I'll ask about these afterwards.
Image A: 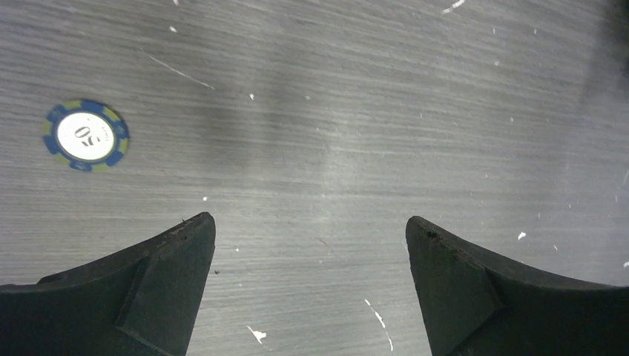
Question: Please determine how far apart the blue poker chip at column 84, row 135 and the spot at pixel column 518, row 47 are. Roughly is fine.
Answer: About 31 centimeters.

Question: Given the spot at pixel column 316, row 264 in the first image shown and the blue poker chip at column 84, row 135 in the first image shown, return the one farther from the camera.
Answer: The spot at pixel column 316, row 264 in the first image shown.

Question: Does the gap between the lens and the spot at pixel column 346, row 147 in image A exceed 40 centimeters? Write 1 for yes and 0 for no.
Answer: 0

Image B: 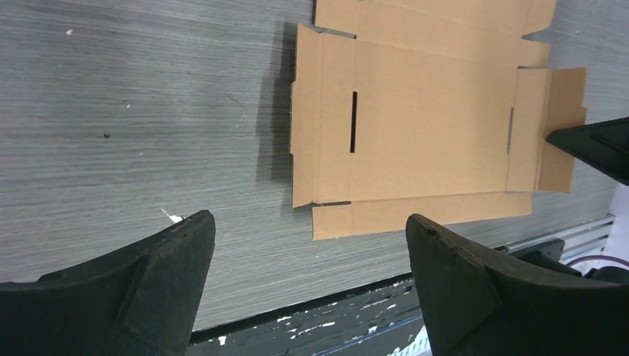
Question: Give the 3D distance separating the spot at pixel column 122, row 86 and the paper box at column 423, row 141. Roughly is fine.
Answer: About 25 centimeters.

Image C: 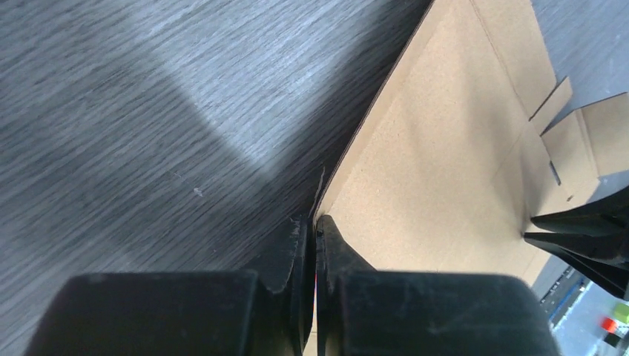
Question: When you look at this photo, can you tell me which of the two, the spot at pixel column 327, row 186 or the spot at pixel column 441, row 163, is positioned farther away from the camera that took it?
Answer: The spot at pixel column 441, row 163.

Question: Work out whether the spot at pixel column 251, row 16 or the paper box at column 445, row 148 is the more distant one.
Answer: The paper box at column 445, row 148.

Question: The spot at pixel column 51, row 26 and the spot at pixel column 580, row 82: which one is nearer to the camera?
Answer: The spot at pixel column 51, row 26.

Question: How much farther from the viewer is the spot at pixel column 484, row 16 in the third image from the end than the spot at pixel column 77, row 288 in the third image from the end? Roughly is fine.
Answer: About 18 centimeters.

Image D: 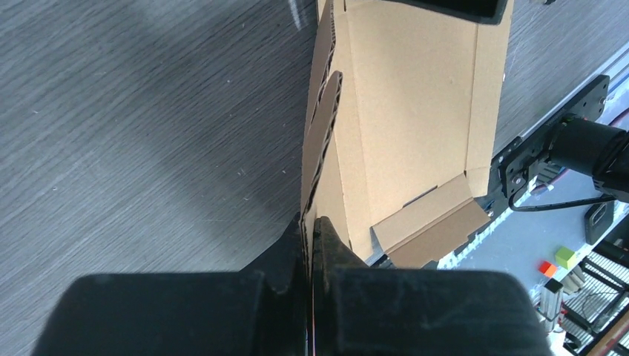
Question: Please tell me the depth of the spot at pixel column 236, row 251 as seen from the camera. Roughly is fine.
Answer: About 26 centimeters.

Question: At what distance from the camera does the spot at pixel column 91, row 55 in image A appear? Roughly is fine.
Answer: About 17 centimeters.

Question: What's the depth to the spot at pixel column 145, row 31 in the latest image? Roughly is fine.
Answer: About 16 centimeters.

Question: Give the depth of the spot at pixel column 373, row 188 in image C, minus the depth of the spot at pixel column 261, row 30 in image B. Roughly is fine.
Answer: -5 centimeters.

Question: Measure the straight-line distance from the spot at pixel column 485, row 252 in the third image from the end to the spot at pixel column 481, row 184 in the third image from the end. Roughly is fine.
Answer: About 29 centimeters.

